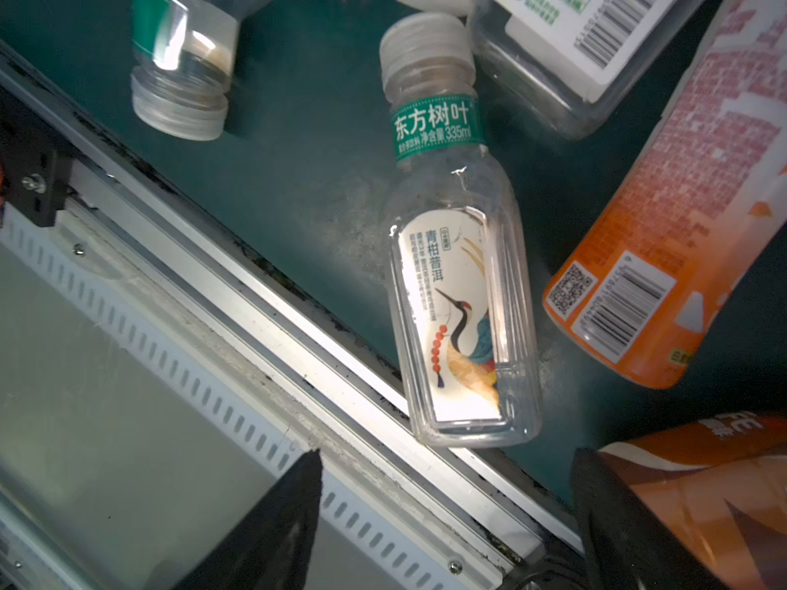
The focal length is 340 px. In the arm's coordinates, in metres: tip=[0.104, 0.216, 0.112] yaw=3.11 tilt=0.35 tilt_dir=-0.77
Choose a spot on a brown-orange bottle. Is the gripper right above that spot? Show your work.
Brown-orange bottle: pixel (763, 493)
Spot straight below the gripper: (463, 392)
Offset right in the picture ≈ 0.111 m
Offset up in the picture ≈ -0.032 m
Picture right, in the arm's axes = (cos(yaw), sin(yaw)) = (cos(3.11), sin(3.11)) = (-1.000, 0.032)
Picture up, in the arm's axes = (-sin(yaw), cos(yaw)) = (-0.032, -1.000)
Move = offset right × picture right + offset up × picture up = 0.111 × (-1.000, 0.032) + (-0.032) × (-0.032, -1.000) = (-0.110, 0.036) m
Goal = tip + move = (0.104, 0.216) + (-0.110, 0.036) = (-0.006, 0.252) m
Distance to move = √((-0.110)² + 0.036²) = 0.116 m
Lined up (within 0.02 m)? 0.116 ≥ 0.02, so no
